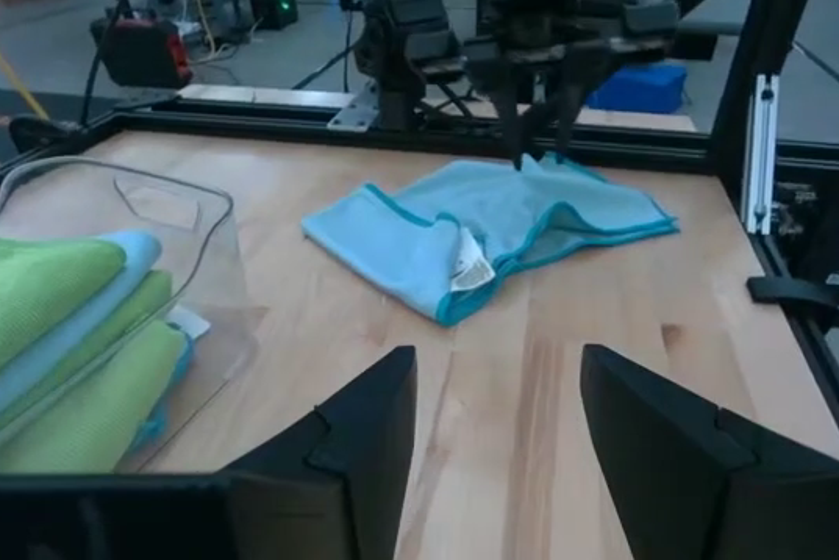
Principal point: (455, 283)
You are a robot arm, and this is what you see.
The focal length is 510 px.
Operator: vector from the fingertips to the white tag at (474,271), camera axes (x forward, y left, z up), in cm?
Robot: [26.3, -0.4, 2.8]
